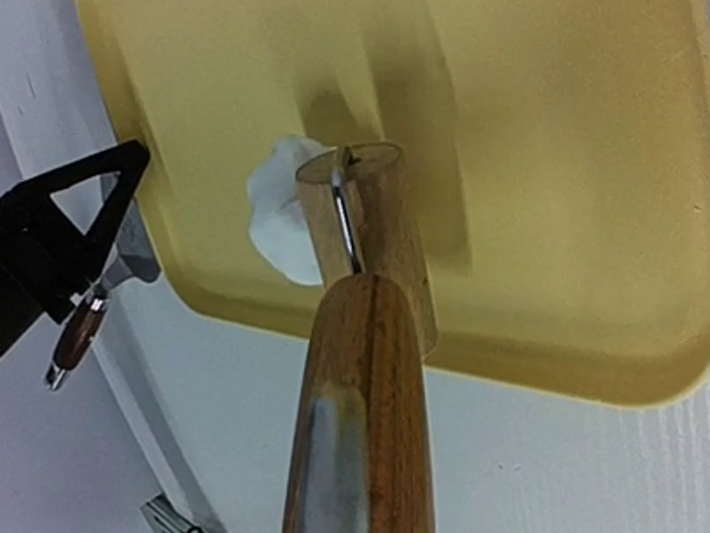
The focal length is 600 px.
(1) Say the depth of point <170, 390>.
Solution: 0.485 m
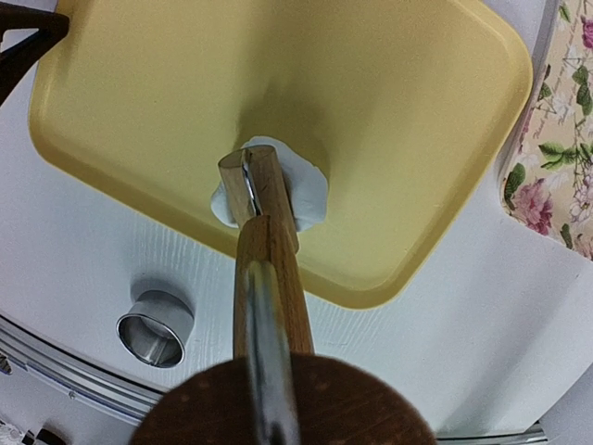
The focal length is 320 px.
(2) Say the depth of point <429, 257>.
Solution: 0.215 m
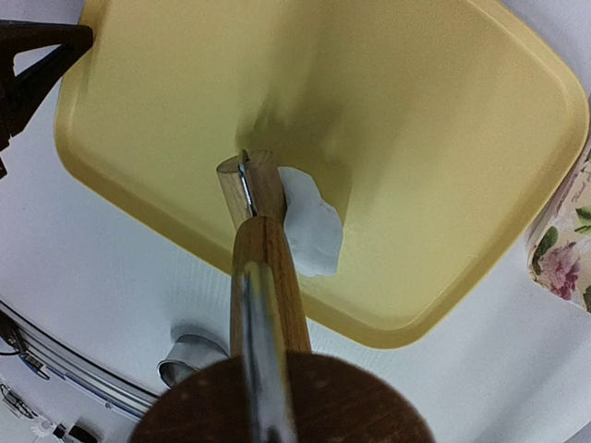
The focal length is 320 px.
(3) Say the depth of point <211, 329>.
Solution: 0.250 m
